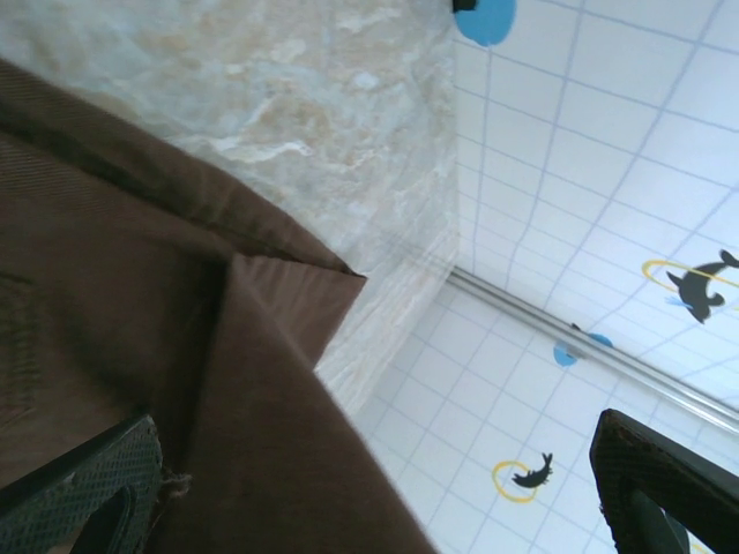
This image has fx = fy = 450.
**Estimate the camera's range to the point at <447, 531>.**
806 mm, roughly.

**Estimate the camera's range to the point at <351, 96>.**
329 mm, roughly.

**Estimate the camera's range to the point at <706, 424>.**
785 mm, roughly.

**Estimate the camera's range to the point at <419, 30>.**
364 mm, roughly.

